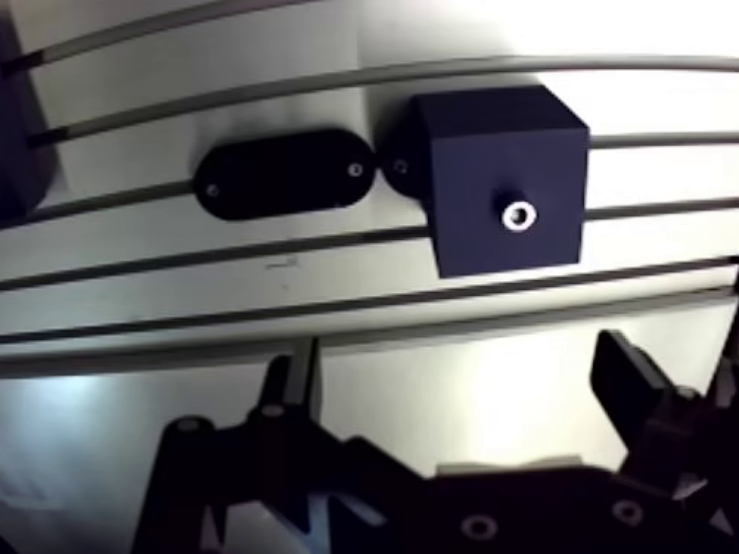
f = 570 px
<question>I want to know how far the black oval plate at pixel (280, 174) is from the camera. [cm] Just the number.</question>
<answer>30.4</answer>
<question>Guess how far the spot at (14, 458) is from the lens. [cm] Just the number.</question>
<answer>45.5</answer>
<question>Let me know the depth of the dark cube block at pixel (474, 139). [cm] Just the number.</question>
<answer>23.9</answer>
<question>please estimate depth for the spot at (738, 190)
[cm] Just the number.</question>
<answer>33.1</answer>
<question>So is the spot at (188, 136) further from the camera than 50cm, would you say?</question>
<answer>Nope.</answer>
<question>In terms of distance from the camera, does the spot at (621, 62) exceed the spot at (71, 522)?</question>
<answer>Nope.</answer>
